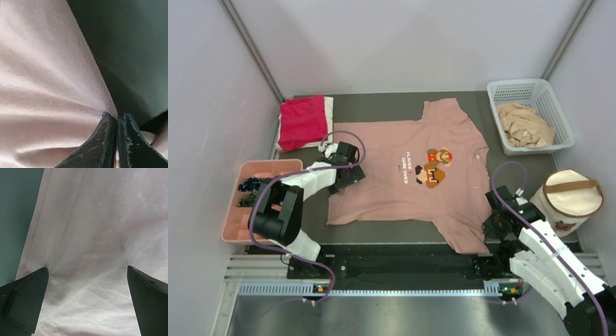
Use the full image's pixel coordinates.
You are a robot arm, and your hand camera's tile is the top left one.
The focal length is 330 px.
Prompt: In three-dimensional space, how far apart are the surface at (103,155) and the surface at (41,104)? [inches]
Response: Approximately 3.0 in.

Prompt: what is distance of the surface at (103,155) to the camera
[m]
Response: Approximately 0.094 m.

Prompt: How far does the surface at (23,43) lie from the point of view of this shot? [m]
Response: Approximately 0.146 m.

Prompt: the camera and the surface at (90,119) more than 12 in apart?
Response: No.

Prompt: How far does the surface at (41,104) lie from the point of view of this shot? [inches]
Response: Approximately 6.4 in.

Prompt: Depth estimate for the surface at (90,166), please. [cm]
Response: Approximately 8.6 cm.

